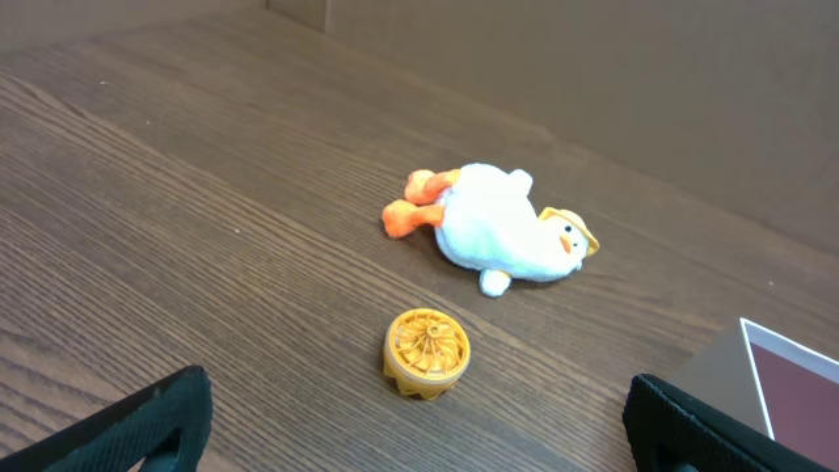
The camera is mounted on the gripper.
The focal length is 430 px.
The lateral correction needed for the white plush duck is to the right.
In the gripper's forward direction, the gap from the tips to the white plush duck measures 20.6 cm.
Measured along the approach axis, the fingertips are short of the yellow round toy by 12.8 cm.
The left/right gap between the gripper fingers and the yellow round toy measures 0.4 cm right.
